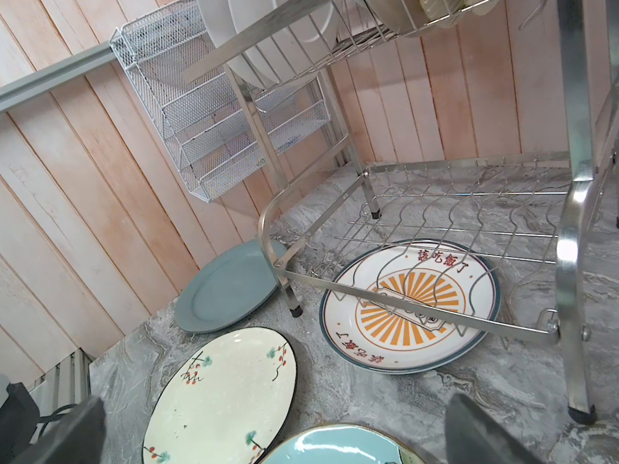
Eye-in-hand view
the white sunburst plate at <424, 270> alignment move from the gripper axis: 0.192 meters right; 0.178 meters down
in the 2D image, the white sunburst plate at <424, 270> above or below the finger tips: above
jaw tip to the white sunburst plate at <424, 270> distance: 0.418 meters
